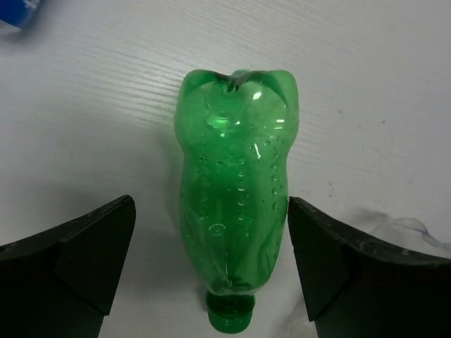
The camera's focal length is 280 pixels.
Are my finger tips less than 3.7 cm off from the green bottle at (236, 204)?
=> yes
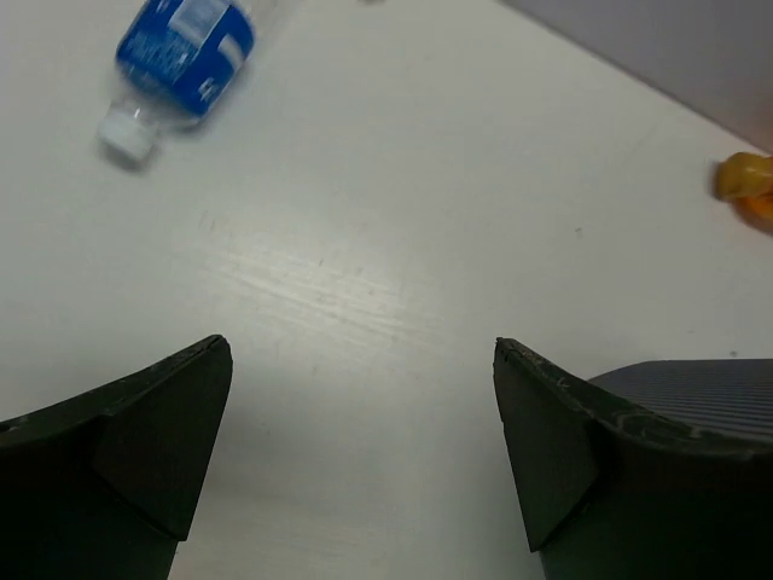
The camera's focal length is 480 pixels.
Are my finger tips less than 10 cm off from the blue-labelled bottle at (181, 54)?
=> no
